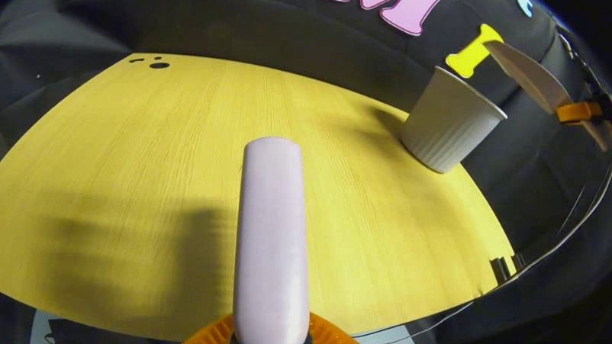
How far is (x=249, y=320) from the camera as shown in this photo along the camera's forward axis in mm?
88

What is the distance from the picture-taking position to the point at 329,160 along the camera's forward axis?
414 mm

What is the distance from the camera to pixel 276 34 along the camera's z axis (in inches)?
23.01

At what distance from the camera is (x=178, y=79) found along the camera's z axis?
462mm

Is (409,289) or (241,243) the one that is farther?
(409,289)

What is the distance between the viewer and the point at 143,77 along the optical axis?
1.412ft

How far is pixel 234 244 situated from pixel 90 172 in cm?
21.5

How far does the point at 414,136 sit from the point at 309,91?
0.30 meters

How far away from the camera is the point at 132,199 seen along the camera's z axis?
0.721 feet

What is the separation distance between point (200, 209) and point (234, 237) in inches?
2.12

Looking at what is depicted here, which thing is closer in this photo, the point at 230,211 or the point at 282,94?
the point at 230,211

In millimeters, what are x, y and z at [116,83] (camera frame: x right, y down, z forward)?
(-396, -243, 383)

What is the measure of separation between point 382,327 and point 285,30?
0.75 m

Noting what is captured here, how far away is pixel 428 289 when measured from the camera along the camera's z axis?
0.938 feet

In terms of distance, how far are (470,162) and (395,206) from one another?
58.4 centimetres

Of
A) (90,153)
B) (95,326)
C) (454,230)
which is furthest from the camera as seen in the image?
(454,230)

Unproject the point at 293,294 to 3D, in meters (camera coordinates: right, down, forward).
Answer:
(-0.004, 0.064, 0.100)

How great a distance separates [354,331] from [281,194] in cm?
20.3

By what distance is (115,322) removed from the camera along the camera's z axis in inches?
4.76

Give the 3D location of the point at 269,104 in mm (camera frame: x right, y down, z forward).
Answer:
(-71, -161, 492)

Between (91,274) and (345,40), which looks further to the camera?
(345,40)

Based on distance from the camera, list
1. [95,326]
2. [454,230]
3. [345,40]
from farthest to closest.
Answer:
[345,40]
[454,230]
[95,326]

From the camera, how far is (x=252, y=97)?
1.622 feet
